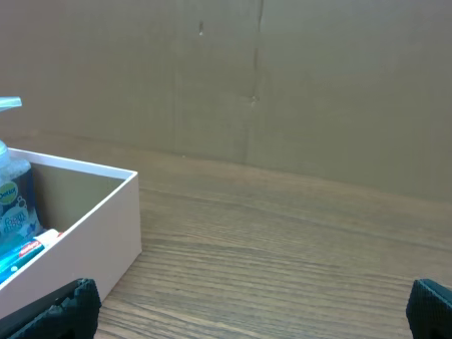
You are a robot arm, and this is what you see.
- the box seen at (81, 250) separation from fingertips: 21 cm.
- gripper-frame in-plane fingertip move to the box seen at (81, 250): Left: 13 cm and down: 9 cm.
